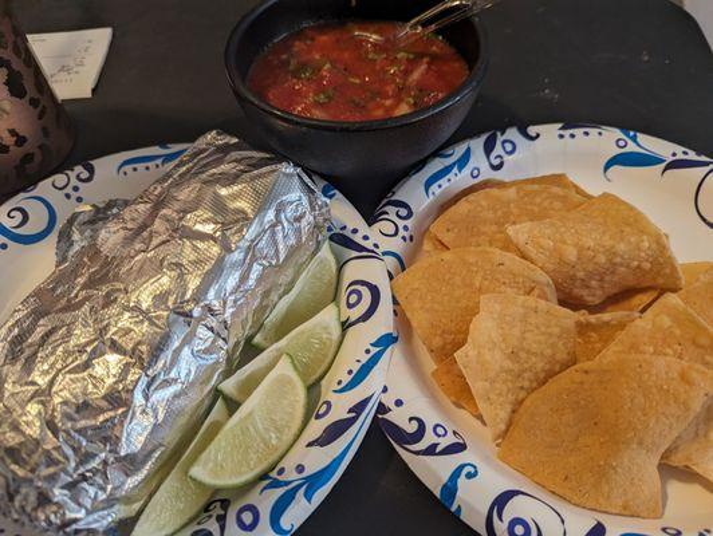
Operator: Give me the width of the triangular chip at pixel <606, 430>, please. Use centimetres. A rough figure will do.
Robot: About 6 cm
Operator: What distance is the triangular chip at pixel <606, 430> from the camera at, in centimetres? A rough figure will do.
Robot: About 37 cm
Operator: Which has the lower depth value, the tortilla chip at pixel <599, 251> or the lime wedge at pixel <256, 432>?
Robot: The lime wedge
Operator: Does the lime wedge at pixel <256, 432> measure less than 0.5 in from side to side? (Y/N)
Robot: N
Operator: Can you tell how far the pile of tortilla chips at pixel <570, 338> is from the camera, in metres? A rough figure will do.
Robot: About 0.40 m
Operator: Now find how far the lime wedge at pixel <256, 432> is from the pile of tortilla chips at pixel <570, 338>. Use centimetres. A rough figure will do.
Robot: About 13 cm
